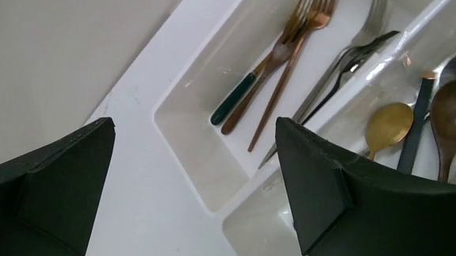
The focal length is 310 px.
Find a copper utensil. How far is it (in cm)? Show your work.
Location: (280, 53)
Edges: (232, 131), (309, 3)
Span in pixels = sqrt((309 - 232)**2 + (131 - 3)**2) = 149 px
True span ~ 17.5 cm
Depth = focal length * true span / span in pixels = 310 * 17.5 / 149 = 36.4 cm
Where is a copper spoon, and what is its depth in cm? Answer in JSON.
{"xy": [442, 113], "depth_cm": 23.8}
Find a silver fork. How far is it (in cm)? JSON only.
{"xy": [372, 28], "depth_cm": 29.8}
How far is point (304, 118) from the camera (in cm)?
33.4
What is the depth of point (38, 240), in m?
0.083
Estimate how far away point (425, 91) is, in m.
0.262
